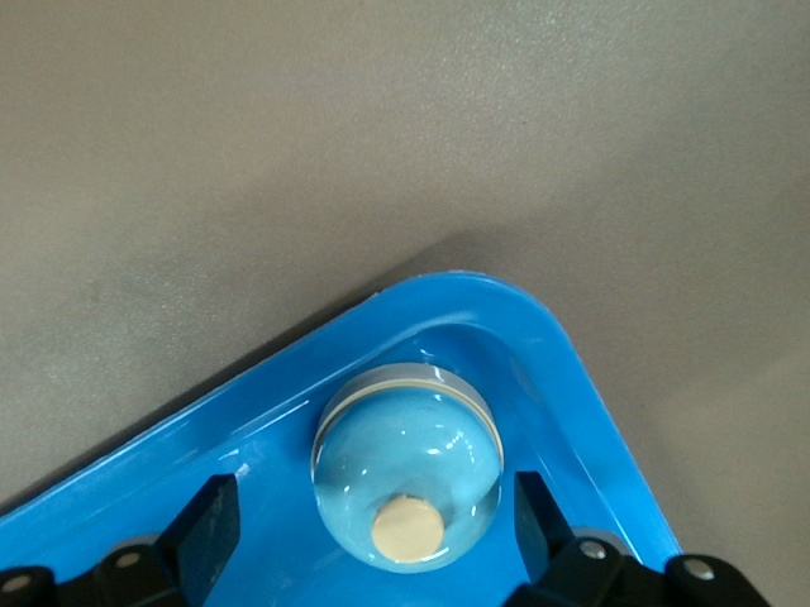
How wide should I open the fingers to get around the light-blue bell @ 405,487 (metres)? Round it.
roughly 0.06 metres
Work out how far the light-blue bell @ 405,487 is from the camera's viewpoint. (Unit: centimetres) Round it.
roughly 14 centimetres
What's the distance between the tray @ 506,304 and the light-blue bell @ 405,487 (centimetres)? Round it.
roughly 6 centimetres
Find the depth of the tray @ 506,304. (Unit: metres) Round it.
roughly 0.13 metres
